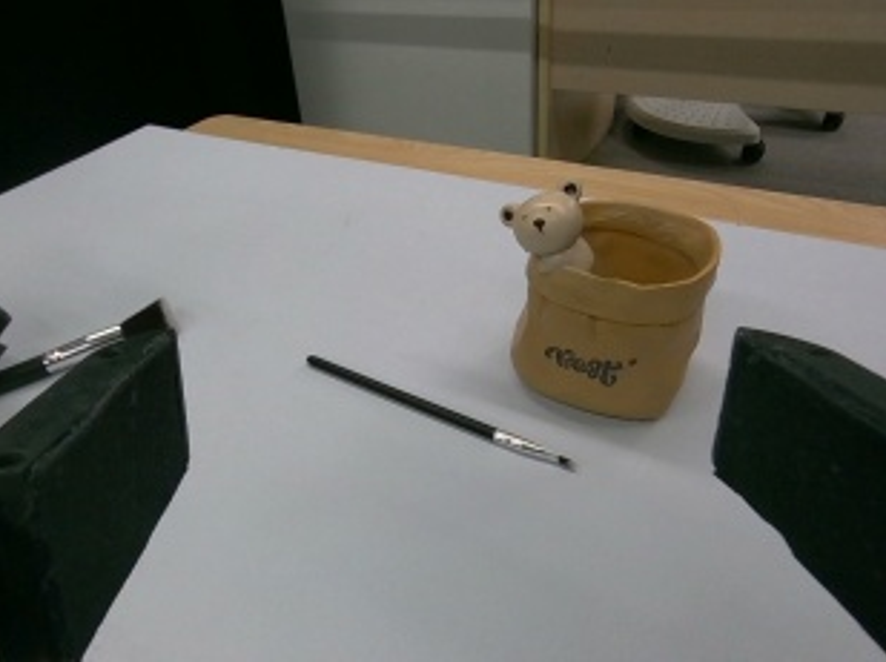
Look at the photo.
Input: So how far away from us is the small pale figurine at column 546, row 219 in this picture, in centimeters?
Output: 24.4 cm.
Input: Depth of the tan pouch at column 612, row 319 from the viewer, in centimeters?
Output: 25.0 cm.
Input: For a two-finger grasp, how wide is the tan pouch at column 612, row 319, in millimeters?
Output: 73 mm.
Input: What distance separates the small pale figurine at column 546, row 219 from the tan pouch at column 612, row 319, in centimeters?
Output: 4.9 cm.
